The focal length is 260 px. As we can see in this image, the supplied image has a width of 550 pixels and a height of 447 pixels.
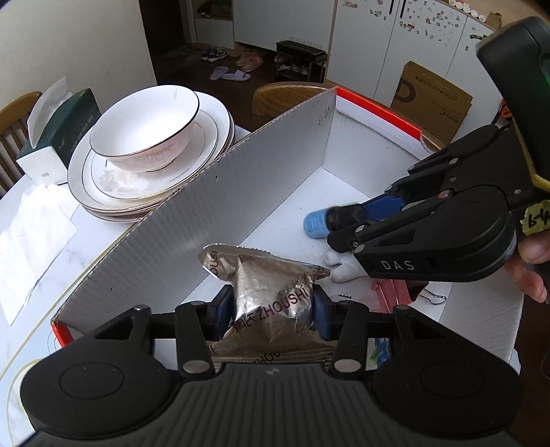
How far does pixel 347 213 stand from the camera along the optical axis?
0.658ft

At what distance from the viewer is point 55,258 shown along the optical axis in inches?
8.82

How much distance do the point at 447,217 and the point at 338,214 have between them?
0.365 ft

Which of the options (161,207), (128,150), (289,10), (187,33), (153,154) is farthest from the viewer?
(187,33)

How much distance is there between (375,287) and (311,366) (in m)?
0.164

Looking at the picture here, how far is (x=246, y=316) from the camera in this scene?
0.127 meters

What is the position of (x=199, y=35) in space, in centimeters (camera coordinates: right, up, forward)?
(-80.6, 213.6, 217.5)

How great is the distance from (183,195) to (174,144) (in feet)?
0.314

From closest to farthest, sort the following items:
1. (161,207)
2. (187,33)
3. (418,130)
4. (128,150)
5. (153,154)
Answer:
1. (161,207)
2. (418,130)
3. (153,154)
4. (128,150)
5. (187,33)

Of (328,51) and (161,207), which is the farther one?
(328,51)

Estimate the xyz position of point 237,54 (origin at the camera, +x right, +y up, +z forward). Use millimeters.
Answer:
(-340, 1696, 2067)

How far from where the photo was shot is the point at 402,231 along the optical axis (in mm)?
115

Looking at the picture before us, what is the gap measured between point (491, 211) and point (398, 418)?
81 mm

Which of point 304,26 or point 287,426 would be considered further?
point 304,26

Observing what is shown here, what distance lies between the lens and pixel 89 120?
307 millimetres

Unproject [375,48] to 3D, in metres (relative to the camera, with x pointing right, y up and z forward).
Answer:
(0.667, 1.169, 1.268)

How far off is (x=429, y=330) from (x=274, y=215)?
19.9 centimetres

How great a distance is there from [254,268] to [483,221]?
0.115m

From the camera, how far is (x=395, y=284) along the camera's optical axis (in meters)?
0.173

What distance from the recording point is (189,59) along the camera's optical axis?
208.9 cm

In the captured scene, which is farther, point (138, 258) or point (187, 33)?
point (187, 33)

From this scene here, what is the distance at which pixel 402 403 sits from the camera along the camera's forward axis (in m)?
0.043

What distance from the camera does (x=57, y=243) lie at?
0.765 ft
